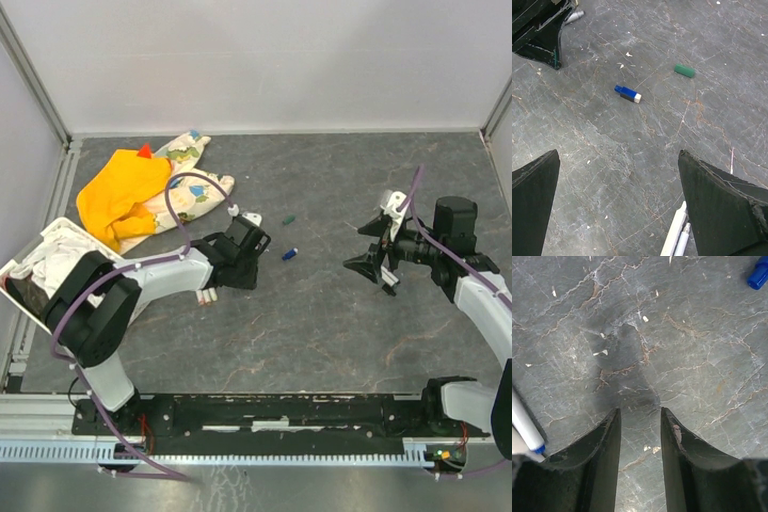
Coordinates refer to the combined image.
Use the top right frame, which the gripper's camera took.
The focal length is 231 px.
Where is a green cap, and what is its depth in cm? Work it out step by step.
Location: (684, 71)
Edge pixels: (675, 67), (695, 74)
Apparent span = sqrt((695 - 675)^2 + (74 - 67)^2) = 21 px
Real span: about 3.2 cm
Distance = focal length * real span / apparent span = 231 * 3.2 / 21 = 35.2 cm
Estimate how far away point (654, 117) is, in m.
0.329
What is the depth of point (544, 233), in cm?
12.0
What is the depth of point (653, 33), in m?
0.386
